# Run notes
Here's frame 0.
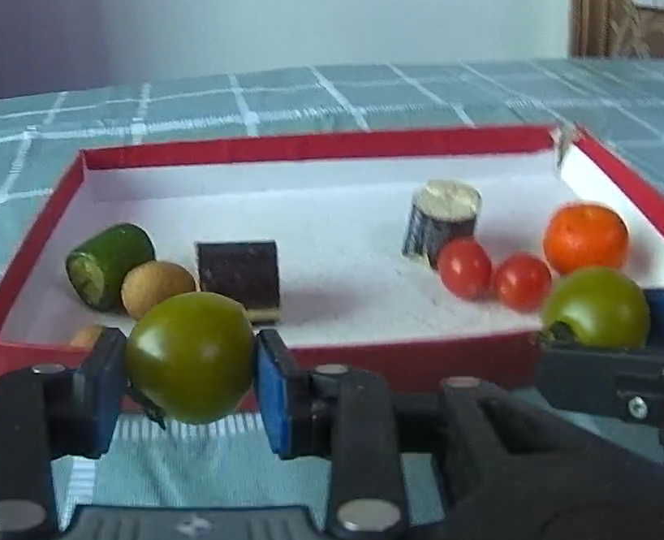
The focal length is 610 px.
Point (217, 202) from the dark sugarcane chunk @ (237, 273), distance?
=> Around 12.4 cm.
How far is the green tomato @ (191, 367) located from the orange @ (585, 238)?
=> Around 20.9 cm.
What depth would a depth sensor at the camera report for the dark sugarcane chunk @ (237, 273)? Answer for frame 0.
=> Around 23.6 cm.
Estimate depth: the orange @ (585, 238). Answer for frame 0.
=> Around 27.4 cm.
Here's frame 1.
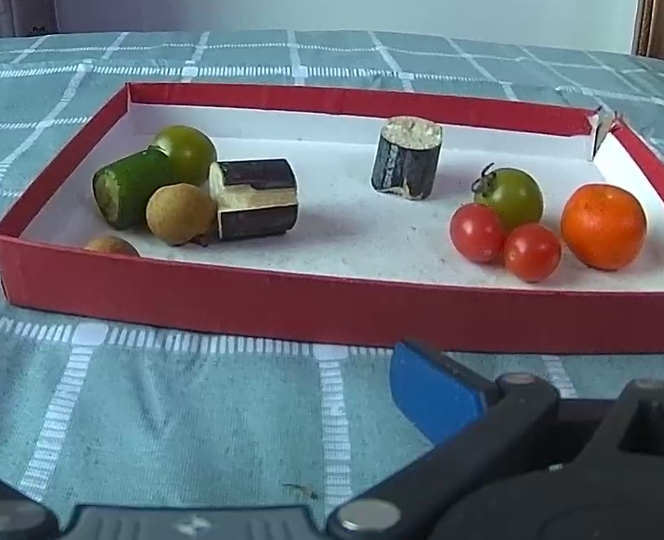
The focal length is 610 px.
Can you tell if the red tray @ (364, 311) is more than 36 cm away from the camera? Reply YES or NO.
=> NO.
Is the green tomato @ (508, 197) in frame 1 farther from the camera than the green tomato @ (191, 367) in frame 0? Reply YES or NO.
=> YES.
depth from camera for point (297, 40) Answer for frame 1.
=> Around 57.7 cm.
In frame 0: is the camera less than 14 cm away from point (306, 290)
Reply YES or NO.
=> NO.
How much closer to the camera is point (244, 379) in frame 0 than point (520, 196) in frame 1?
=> 13.4 cm.
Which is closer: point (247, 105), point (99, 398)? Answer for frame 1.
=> Point (99, 398).
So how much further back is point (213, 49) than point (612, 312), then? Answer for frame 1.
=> Around 32.8 cm.
